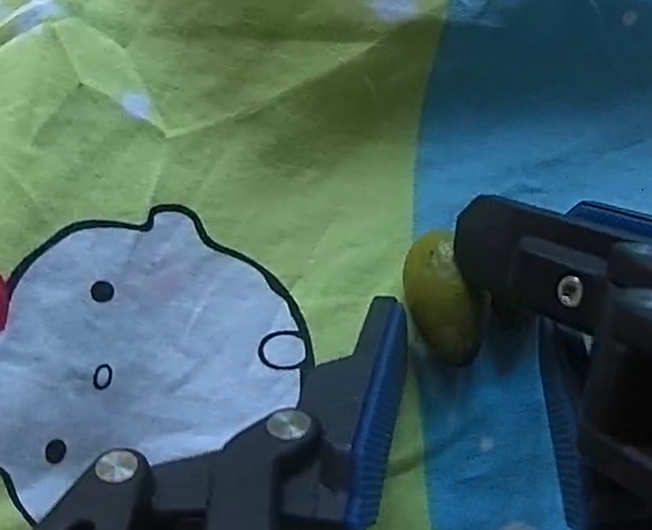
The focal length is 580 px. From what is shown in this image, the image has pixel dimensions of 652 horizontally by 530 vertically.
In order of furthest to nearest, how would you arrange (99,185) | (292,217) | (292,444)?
(292,217) > (99,185) > (292,444)

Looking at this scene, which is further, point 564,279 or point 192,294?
point 192,294

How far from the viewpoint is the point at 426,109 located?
0.458ft

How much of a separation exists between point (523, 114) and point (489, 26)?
0.086ft

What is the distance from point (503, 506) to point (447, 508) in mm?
13

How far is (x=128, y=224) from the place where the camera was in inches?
4.47

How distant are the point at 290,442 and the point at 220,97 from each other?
8.0 centimetres

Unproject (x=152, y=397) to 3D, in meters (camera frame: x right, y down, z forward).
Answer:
(-0.035, 0.027, 0.111)

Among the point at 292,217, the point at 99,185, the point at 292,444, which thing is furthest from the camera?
the point at 292,217

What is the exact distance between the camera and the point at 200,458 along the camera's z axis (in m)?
0.09

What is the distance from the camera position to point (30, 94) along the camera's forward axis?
0.338 feet

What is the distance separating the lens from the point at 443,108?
14.0 cm

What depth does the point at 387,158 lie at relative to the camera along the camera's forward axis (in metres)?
0.14

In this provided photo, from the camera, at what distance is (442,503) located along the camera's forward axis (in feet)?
0.38

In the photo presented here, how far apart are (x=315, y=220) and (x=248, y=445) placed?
62 mm

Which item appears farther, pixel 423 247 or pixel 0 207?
pixel 423 247

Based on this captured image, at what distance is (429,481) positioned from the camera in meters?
0.12

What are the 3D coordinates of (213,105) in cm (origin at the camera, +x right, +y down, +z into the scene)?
(-2.7, -3.5, 12.8)

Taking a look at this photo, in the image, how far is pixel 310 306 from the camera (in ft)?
0.42

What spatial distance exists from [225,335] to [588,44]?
0.12 meters

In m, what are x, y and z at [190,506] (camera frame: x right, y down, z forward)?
(-0.021, 0.035, 0.078)

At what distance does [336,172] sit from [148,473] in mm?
81

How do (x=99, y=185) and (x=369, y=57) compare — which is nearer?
(x=99, y=185)
